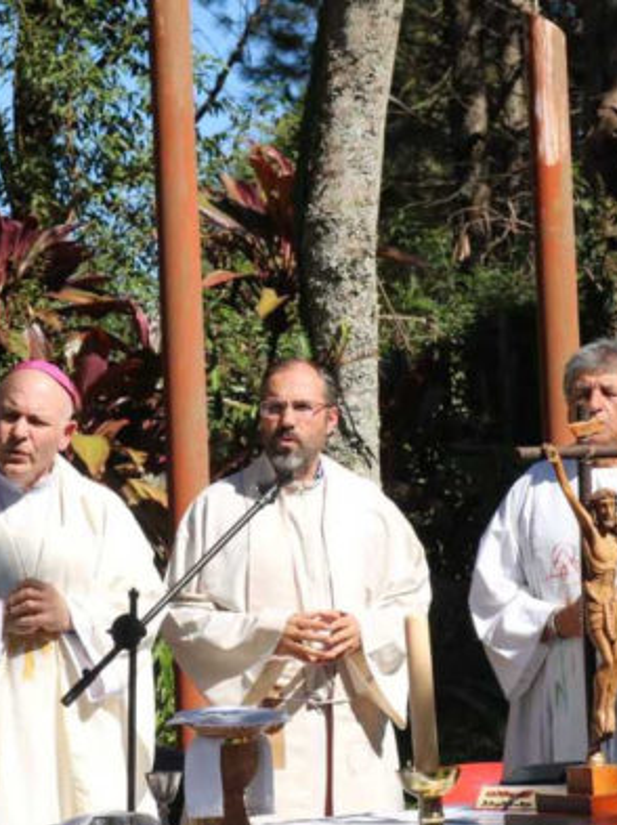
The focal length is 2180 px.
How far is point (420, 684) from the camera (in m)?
5.105
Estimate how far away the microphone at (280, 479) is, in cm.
655.1
